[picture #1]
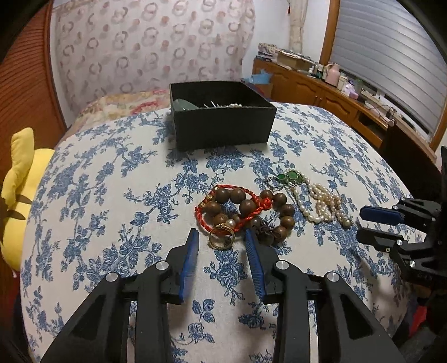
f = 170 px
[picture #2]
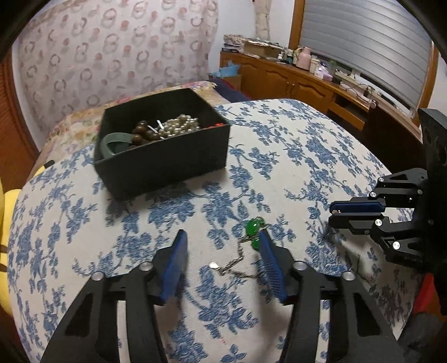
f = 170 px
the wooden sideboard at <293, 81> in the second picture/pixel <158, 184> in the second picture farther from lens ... wooden sideboard at <293, 81> in the second picture
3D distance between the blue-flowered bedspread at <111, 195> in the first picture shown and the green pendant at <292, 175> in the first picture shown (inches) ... 8
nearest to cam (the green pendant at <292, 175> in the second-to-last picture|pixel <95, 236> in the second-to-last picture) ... pixel <95, 236> in the second-to-last picture
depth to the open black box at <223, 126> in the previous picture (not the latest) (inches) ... 8
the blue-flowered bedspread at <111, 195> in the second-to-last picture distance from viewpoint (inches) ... 6
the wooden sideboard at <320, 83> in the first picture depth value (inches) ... 45
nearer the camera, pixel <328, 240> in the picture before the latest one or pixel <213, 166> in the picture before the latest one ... pixel <328, 240> in the picture before the latest one
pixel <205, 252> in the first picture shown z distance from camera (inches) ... 5
